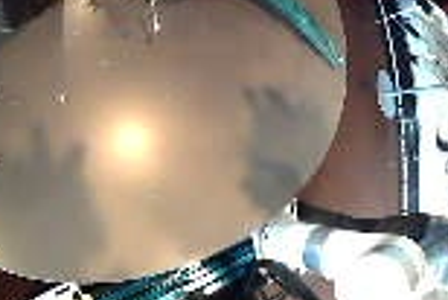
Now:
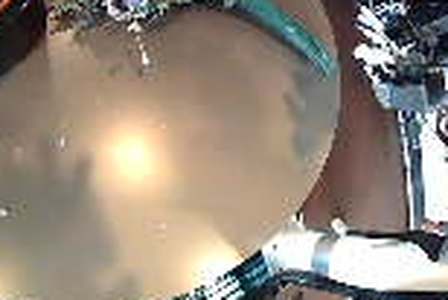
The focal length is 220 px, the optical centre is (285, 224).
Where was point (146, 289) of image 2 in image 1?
[132, 262]
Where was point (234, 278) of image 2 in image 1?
[220, 264]
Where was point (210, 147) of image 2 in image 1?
[211, 124]
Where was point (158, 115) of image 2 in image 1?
[162, 86]
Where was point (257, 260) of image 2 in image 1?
[246, 249]
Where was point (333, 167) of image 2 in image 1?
[329, 164]
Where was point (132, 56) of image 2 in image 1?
[145, 25]
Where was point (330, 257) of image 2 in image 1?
[321, 252]
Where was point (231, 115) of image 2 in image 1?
[235, 96]
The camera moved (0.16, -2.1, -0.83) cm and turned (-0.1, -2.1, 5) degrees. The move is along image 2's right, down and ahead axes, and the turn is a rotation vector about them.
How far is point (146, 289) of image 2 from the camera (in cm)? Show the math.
Match in image 1: (132, 262)
Lens distortion: too large to triangulate
Estimated depth ≈ 26.3 cm
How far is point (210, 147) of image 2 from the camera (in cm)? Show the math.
Match in image 1: (211, 124)
Lens distortion: too large to triangulate
Estimated depth ≈ 30.6 cm
